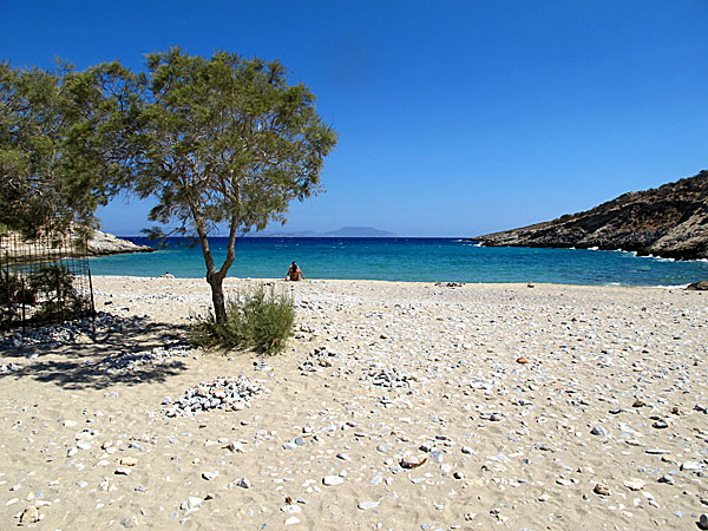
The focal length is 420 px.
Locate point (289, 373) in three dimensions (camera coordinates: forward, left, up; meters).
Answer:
(8.40, 1.27, -2.14)

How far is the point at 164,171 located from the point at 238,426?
17.1ft

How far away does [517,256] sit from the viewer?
197 feet

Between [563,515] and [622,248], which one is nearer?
[563,515]

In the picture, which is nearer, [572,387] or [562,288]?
[572,387]

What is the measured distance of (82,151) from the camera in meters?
8.17

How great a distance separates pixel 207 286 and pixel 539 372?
66.4 ft

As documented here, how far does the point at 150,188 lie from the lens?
864 centimetres

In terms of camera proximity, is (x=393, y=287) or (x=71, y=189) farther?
(x=393, y=287)

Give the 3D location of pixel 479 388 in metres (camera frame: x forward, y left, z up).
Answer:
(7.46, -2.21, -2.17)

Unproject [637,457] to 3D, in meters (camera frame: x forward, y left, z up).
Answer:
(5.16, -3.45, -2.33)

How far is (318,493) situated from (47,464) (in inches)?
131

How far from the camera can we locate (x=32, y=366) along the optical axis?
8.52m

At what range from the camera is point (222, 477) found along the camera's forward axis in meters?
4.88

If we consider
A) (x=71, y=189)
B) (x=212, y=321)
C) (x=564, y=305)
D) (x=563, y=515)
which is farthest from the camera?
(x=564, y=305)

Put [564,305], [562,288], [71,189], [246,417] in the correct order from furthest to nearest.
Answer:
[562,288], [564,305], [71,189], [246,417]

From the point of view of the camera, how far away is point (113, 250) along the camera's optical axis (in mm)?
72938

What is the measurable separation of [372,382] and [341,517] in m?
3.64

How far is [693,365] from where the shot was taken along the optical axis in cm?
853

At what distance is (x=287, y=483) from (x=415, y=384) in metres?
3.47

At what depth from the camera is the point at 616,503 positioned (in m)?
4.30

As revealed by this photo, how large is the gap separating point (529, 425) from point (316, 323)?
23.2ft

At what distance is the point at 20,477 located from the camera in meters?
4.79
